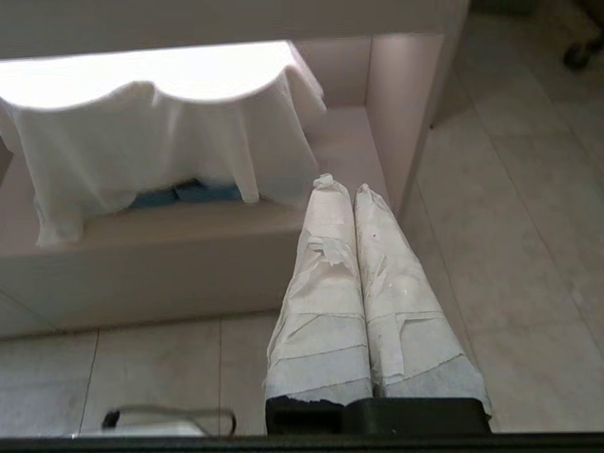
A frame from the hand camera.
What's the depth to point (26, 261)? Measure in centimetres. 80.2 centimetres
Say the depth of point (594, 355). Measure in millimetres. 1040 millimetres
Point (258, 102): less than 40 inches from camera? yes
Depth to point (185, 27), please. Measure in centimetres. 45.4 centimetres
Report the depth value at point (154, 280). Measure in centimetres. 90.8 centimetres
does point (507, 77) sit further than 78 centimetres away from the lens yes
